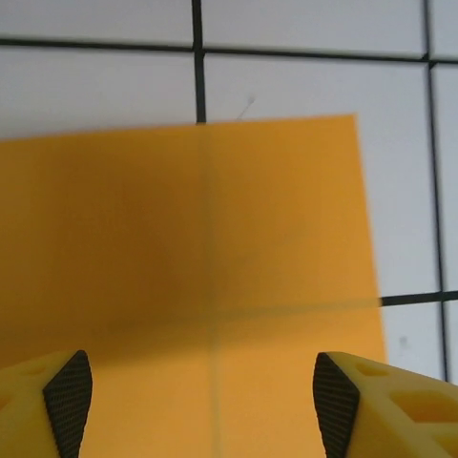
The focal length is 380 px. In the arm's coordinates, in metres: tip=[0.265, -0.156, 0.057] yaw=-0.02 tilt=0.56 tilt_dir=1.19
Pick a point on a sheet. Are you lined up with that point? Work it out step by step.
Sheet: at (180, 239)
Where the gripper would land: (174, 332)
Gap right in the picture ≈ 0.001 m
Gap up in the picture ≈ 0.034 m
Picture right, in the arm's axes = (cos(yaw), sin(yaw)) = (cos(-0.02), sin(-0.02)) = (1.000, -0.020)
Picture up, in the arm's axes = (-sin(yaw), cos(yaw)) = (0.020, 1.000)
Move = gap right · picture right + gap up · picture up = 0.001 · (1.000, -0.020) + 0.034 · (0.020, 1.000) = (0.002, 0.034) m
New position = tip + move = (0.265, -0.156) + (0.002, 0.034) = (0.267, -0.122) m
Distance to move = √(0.002² + 0.034²) = 0.034 m
Lined up (within 0.02 m)? 0.034 ≥ 0.02, so no
